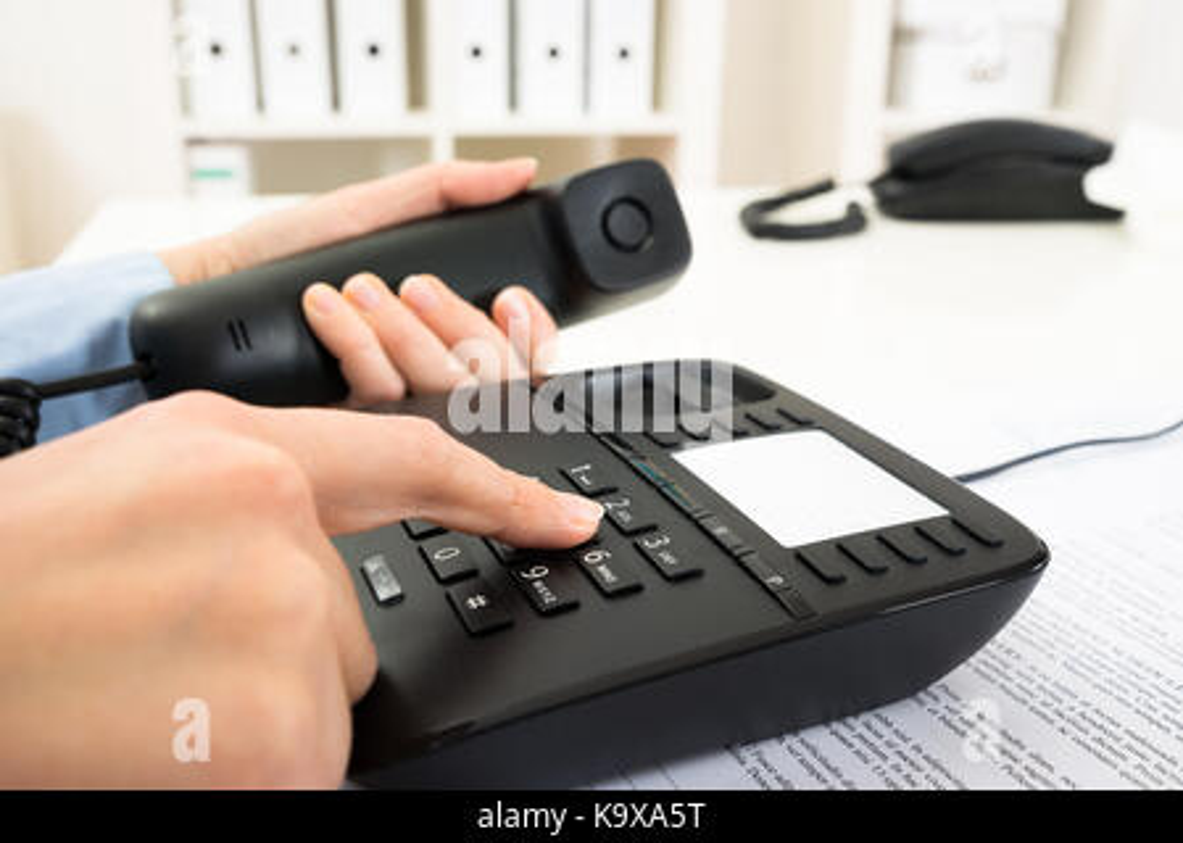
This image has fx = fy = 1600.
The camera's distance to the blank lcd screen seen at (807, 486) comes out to 41.8 centimeters.
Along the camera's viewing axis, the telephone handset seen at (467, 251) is 57.0 centimeters out.
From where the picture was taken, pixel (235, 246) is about 64.8 centimeters away.
